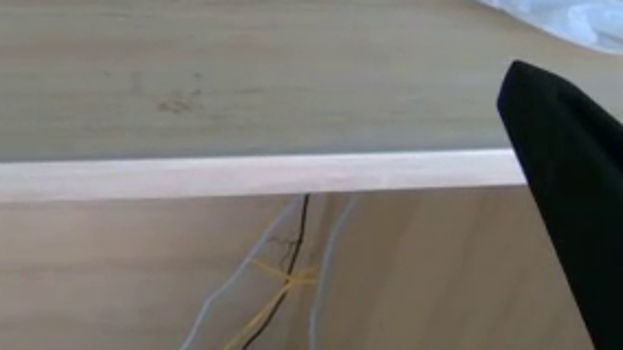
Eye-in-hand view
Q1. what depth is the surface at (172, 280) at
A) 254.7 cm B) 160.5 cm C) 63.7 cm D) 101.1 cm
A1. D) 101.1 cm

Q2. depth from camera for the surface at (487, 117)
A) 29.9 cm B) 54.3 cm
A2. A) 29.9 cm

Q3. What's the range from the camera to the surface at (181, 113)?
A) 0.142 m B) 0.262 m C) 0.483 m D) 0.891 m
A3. B) 0.262 m

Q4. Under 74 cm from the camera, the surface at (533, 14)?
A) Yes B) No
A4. A) Yes

